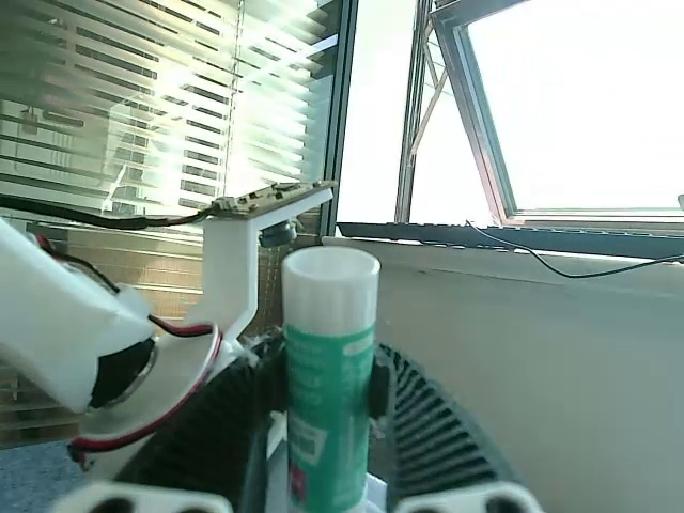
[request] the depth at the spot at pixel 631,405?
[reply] around 0.446 m
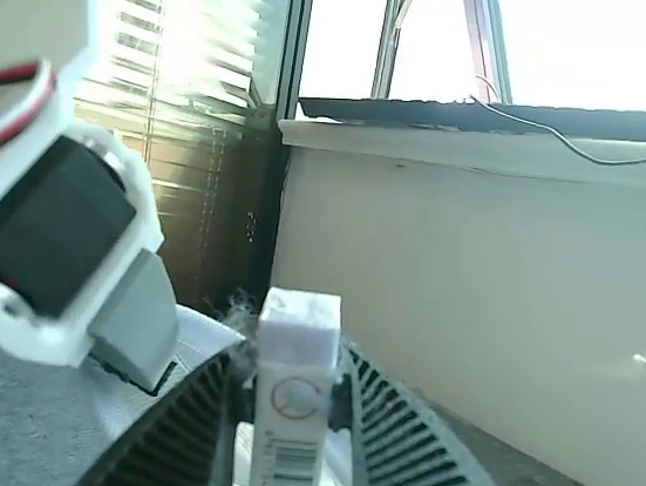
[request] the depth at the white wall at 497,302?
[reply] around 0.488 m
